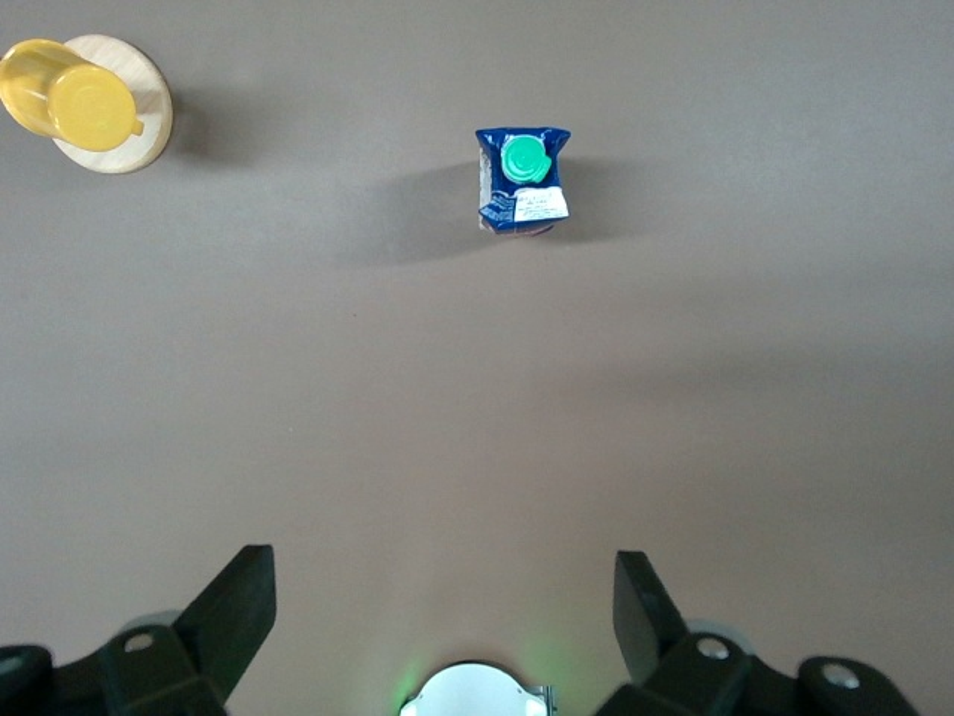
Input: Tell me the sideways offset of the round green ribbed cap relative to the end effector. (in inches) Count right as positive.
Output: 1.6
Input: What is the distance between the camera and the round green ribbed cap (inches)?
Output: 16.0
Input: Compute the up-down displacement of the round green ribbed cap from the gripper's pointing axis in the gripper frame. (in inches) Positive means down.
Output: -7.2
